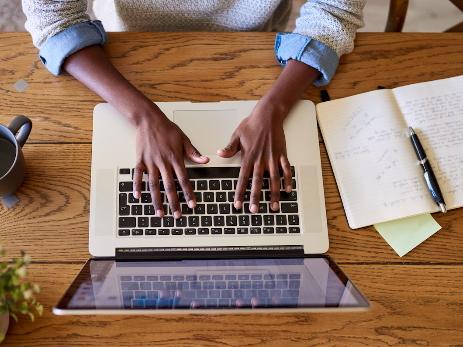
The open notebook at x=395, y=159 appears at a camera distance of 705 millimeters.
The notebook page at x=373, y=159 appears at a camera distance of 704 millimeters.
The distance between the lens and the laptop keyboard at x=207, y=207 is 660 millimeters.
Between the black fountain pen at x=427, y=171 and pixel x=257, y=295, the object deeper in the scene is the black fountain pen at x=427, y=171.
